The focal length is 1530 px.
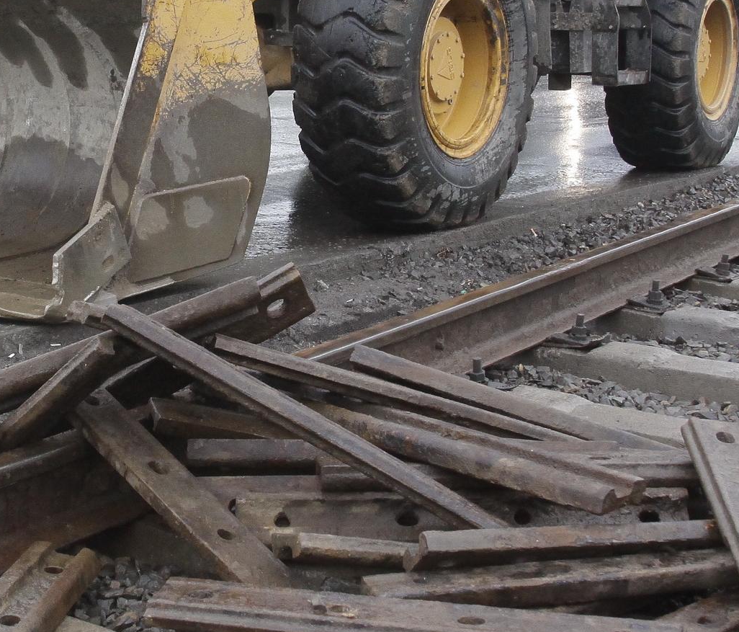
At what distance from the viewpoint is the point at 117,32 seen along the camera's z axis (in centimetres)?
543

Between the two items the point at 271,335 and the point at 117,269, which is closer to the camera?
the point at 271,335

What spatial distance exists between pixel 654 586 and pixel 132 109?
2.67 meters

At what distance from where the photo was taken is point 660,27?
8422mm

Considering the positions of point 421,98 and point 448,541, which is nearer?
point 448,541

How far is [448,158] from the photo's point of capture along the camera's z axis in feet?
21.6

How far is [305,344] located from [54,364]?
1.57 meters

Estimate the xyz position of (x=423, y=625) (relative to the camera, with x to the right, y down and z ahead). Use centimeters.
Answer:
(9, 51, 254)

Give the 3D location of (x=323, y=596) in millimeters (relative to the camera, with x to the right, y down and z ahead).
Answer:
(-82, 483, 2669)

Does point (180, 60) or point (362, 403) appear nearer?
point (362, 403)

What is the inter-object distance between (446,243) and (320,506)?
3460 mm

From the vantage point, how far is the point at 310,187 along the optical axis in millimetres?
8062

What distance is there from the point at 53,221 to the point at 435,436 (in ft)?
8.94

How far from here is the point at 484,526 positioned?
2912mm

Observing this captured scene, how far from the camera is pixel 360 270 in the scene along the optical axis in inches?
240

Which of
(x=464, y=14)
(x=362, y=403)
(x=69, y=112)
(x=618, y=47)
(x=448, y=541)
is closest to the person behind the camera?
(x=448, y=541)

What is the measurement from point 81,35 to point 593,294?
6.79ft

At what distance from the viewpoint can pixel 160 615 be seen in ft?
8.61

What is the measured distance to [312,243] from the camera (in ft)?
21.4

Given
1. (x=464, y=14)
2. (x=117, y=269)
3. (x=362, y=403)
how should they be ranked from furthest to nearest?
(x=464, y=14) → (x=117, y=269) → (x=362, y=403)

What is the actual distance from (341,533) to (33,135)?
10.4 feet

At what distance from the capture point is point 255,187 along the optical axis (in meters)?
5.31

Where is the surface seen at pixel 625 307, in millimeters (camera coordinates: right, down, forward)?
(876, -32, 5287)
